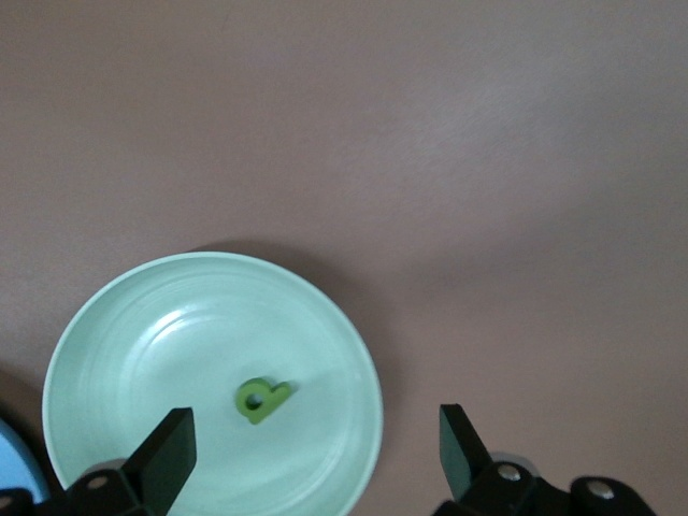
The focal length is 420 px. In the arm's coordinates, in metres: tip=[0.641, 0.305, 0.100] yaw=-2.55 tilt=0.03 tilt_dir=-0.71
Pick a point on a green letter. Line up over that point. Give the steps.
Green letter: pixel (261, 398)
Where the gripper would land: (328, 342)
Error right in the picture ≈ -0.043 m
Error up in the picture ≈ -0.037 m
Picture right, in the arm's axes = (cos(yaw), sin(yaw)) = (cos(-2.55), sin(-2.55)) = (-0.830, -0.558)
Picture up, in the arm's axes = (-sin(yaw), cos(yaw)) = (0.558, -0.830)
Move = error right × picture right + error up × picture up = -0.043 × (-0.830, -0.558) + (-0.037) × (0.558, -0.830) = (0.015, 0.055) m
Goal = tip + move = (0.641, 0.305) + (0.015, 0.055) = (0.656, 0.360) m
Length of the move = √(0.015² + 0.055²) = 0.057 m
Already lined up (within 0.02 m)? 0.057 ≥ 0.02, so no
